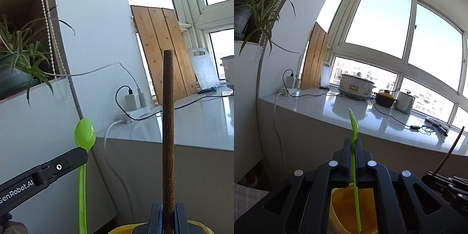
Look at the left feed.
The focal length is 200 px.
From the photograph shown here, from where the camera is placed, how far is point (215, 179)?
0.903 ft

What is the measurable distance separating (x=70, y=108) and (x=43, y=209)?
31.0 cm

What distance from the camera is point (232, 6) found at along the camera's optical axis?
74.3 cm

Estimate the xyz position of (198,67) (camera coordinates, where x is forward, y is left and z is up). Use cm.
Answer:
(90.7, -38.5, 25.8)

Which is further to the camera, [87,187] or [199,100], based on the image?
[199,100]

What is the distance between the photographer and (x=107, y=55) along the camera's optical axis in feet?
2.16

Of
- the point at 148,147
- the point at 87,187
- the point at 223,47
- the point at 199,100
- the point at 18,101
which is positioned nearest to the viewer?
the point at 148,147

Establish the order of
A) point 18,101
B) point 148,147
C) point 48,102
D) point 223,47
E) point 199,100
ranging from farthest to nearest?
point 223,47, point 199,100, point 48,102, point 18,101, point 148,147

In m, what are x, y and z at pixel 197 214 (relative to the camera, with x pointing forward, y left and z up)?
(0.330, -0.152, -0.188)

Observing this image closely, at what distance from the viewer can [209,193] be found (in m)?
0.29

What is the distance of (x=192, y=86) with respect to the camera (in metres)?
0.87

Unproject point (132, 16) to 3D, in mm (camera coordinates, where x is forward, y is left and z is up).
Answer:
(712, -36, 396)

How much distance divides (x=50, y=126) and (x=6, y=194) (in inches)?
18.63

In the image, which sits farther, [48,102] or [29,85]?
[48,102]

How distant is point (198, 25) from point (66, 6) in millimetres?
692

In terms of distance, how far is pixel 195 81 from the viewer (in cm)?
88.2

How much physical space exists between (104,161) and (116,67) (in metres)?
0.32

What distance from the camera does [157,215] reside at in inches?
3.61

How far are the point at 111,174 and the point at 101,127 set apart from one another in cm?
15.3

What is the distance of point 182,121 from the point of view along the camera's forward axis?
1.542 ft

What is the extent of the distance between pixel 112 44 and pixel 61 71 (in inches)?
8.07

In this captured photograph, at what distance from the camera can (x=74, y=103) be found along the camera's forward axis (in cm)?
60.6

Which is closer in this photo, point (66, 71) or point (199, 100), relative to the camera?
point (66, 71)
